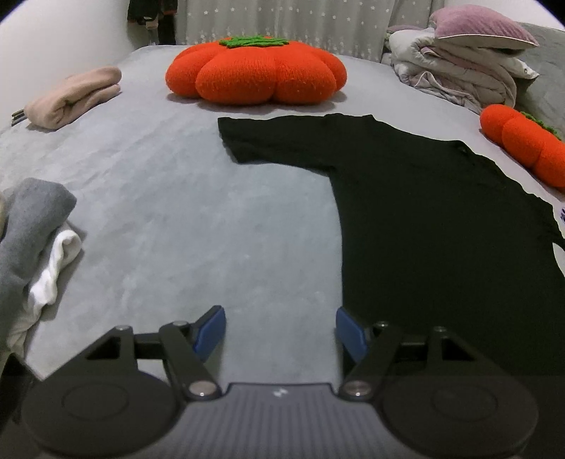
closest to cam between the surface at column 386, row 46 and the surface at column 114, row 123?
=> The surface at column 114, row 123.
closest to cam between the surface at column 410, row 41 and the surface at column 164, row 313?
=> The surface at column 164, row 313.
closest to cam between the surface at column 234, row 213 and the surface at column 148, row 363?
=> The surface at column 148, row 363.
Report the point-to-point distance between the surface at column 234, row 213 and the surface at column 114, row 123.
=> About 13.7 inches.
